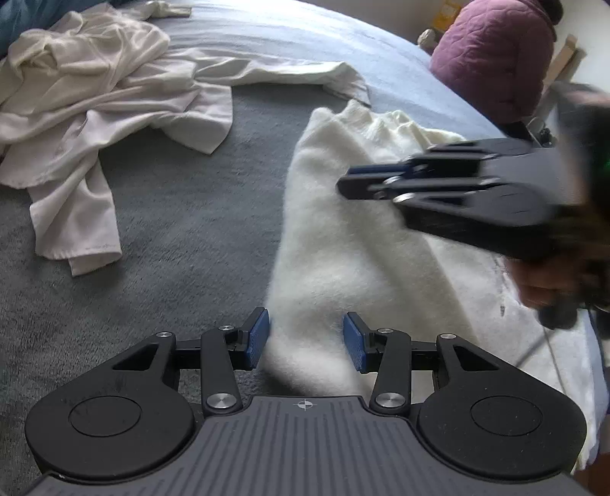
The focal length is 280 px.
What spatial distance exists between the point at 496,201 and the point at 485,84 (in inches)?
36.22

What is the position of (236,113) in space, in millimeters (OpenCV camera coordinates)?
(-76, -146, 274)

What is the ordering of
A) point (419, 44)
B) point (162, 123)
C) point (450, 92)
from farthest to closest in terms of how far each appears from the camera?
point (419, 44), point (450, 92), point (162, 123)

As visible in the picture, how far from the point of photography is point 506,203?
0.113 meters

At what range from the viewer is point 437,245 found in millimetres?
247

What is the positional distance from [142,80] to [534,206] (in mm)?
356

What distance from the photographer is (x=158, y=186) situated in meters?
0.198

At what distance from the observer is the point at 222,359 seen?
3.09 inches

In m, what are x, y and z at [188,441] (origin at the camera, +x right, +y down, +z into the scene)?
(-0.026, 0.042, 0.048)

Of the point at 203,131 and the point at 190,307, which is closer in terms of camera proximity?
the point at 190,307

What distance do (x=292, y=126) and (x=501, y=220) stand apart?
0.245 meters

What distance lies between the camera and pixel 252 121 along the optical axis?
10.78 inches

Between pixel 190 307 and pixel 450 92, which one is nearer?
pixel 190 307

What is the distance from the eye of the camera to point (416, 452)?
45mm

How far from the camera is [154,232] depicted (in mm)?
177

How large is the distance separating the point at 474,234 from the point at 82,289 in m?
0.224

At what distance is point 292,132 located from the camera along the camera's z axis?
0.285m

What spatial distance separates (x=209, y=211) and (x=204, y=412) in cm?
16.6

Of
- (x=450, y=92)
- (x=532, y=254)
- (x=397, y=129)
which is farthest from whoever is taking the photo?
(x=450, y=92)

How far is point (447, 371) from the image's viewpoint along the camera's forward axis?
2.72 inches

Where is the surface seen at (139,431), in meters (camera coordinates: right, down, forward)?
(-0.037, 0.040, 0.046)

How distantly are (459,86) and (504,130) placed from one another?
0.774 ft
